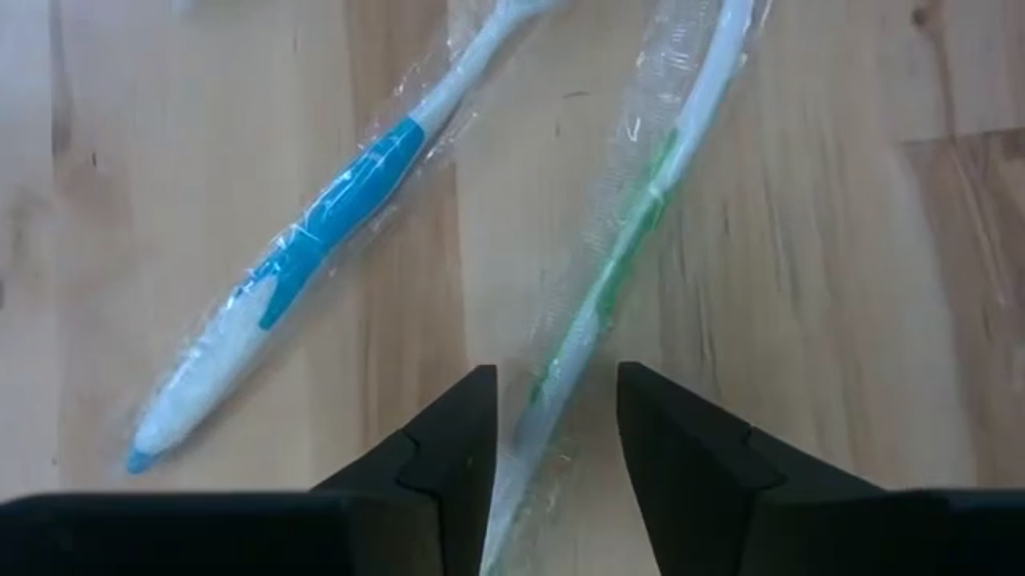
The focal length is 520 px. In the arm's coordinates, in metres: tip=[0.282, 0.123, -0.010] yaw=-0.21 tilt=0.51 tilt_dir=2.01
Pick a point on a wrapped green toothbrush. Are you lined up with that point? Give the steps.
Wrapped green toothbrush: pixel (617, 272)
Spot straight below the gripper: (567, 381)
Gap right in the picture ≈ 0.011 m
Gap up in the picture ≈ 0.024 m
Picture right, in the arm's axes = (cos(yaw), sin(yaw)) = (cos(-0.21), sin(-0.21)) = (0.978, -0.208)
Picture up, in the arm's axes = (-sin(yaw), cos(yaw)) = (0.208, 0.978)
Move = gap right * picture right + gap up * picture up = 0.011 * (0.978, -0.208) + 0.024 * (0.208, 0.978) = (0.016, 0.021) m
Goal = tip + move = (0.282, 0.123) + (0.016, 0.021) = (0.298, 0.144) m
Distance to move = sqrt(0.016^2 + 0.021^2) = 0.026 m
Lined up (within 0.02 m)? 0.026 >= 0.02, so no
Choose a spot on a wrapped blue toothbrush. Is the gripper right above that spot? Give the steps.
Wrapped blue toothbrush: pixel (329, 216)
Spot straight below the gripper: (567, 381)
Gap right in the picture ≈ -0.054 m
Gap up in the picture ≈ 0.038 m
Picture right, in the arm's axes = (cos(yaw), sin(yaw)) = (cos(-0.21), sin(-0.21)) = (0.978, -0.208)
Picture up, in the arm's axes = (-sin(yaw), cos(yaw)) = (0.208, 0.978)
Move = gap right * picture right + gap up * picture up = -0.054 * (0.978, -0.208) + 0.038 * (0.208, 0.978) = (-0.045, 0.048) m
Goal = tip + move = (0.282, 0.123) + (-0.045, 0.048) = (0.237, 0.171) m
Distance to move = sqrt((-0.045)^2 + 0.048^2) = 0.066 m
Lined up (within 0.02 m)? 0.066 >= 0.02, so no
